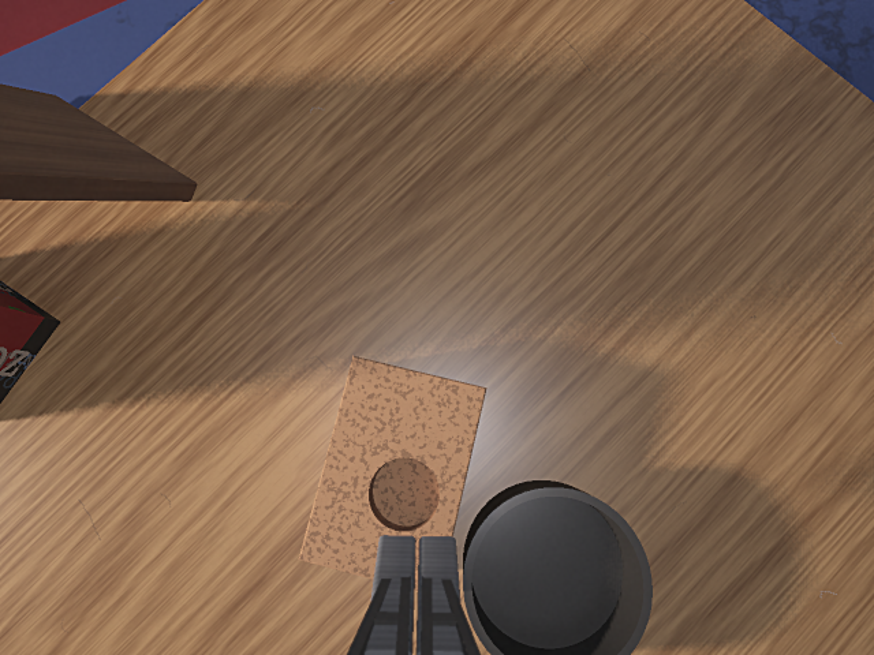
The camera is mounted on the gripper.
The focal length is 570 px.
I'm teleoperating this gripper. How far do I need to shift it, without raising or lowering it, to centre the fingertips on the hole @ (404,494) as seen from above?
11 millimeters.

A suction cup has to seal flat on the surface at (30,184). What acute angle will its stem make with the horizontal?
0°.

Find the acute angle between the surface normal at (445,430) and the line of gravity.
0°.

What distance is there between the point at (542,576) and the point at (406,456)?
64 millimeters.

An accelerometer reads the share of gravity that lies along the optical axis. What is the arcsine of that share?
80°.

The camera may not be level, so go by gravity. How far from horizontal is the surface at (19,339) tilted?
90°.

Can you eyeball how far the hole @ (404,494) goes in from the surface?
9 millimeters.

